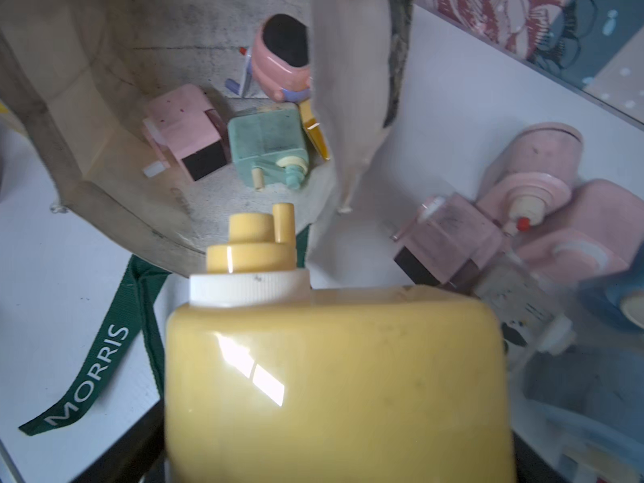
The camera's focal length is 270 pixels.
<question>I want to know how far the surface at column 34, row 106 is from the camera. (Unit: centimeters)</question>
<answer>roughly 16.9 centimetres</answer>
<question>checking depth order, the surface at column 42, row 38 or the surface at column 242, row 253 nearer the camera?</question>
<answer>the surface at column 242, row 253</answer>
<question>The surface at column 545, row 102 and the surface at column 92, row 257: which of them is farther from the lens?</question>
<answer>the surface at column 545, row 102</answer>
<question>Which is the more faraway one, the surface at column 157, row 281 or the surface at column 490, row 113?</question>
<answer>the surface at column 490, row 113</answer>
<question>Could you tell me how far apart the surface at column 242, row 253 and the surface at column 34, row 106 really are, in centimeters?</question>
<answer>roughly 21.0 centimetres</answer>
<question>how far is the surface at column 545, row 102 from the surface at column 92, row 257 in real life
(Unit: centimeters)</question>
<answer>roughly 59.1 centimetres</answer>
